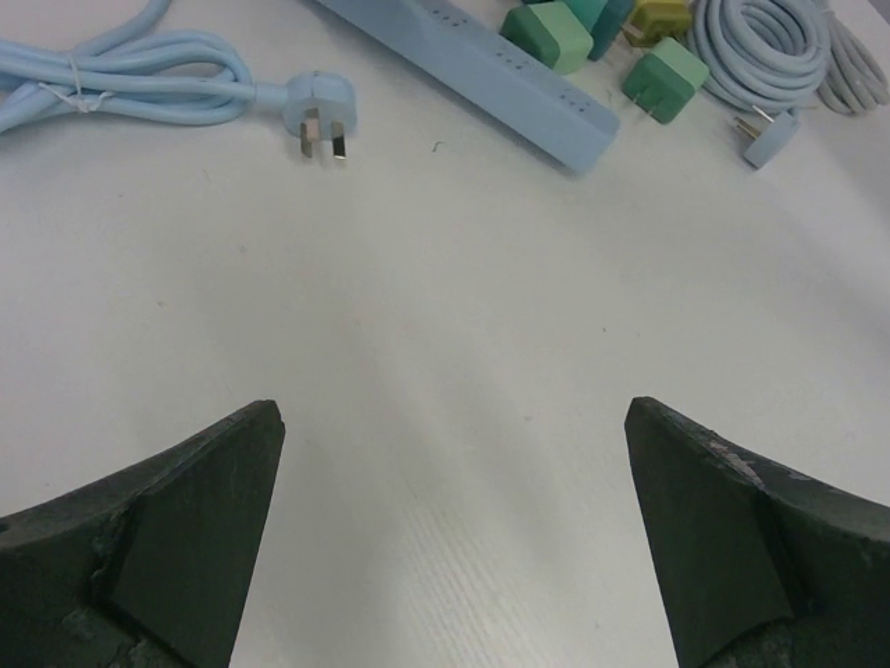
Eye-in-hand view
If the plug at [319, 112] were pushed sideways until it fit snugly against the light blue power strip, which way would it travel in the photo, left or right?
right
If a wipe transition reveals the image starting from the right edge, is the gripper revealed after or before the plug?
before
